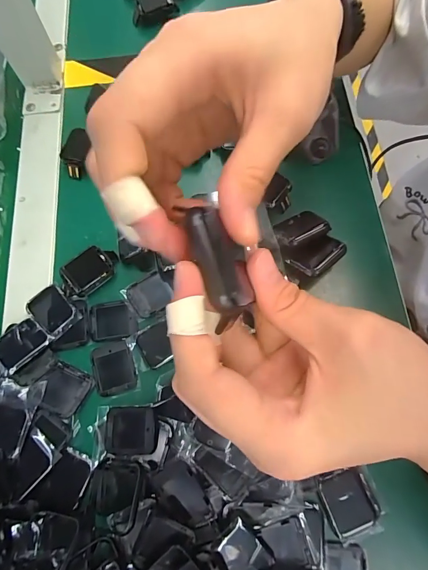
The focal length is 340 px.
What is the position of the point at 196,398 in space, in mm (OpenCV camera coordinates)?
(-6, 39, 117)

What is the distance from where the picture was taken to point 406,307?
0.309 meters

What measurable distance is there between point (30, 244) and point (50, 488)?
20.5cm

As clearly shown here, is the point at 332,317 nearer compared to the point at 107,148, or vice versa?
the point at 107,148

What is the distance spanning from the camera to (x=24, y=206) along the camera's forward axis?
12.97 inches

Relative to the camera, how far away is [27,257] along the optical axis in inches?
12.34

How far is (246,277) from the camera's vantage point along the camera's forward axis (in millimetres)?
138

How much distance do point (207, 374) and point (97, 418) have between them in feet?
0.620

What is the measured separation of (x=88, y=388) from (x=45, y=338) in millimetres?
53

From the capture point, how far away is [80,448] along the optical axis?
0.844 feet

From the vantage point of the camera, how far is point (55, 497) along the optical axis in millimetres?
245

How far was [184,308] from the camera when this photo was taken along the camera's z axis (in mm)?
118

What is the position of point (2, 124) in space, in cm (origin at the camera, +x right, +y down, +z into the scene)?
(-19.5, -14.8, 31.7)

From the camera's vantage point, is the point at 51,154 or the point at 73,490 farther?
the point at 51,154

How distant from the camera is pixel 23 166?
341 mm

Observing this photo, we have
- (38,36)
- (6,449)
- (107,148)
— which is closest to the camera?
(107,148)

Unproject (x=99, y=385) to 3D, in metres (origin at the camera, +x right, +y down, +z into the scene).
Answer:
(-0.091, 0.080, 0.273)

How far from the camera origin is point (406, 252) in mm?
341

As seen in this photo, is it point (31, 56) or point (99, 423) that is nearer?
point (99, 423)

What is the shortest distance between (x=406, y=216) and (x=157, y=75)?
302 millimetres

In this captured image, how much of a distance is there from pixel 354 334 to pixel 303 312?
2.0 cm

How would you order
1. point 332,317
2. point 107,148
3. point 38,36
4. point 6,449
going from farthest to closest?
point 38,36 → point 6,449 → point 332,317 → point 107,148

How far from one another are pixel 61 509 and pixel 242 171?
10.09 inches
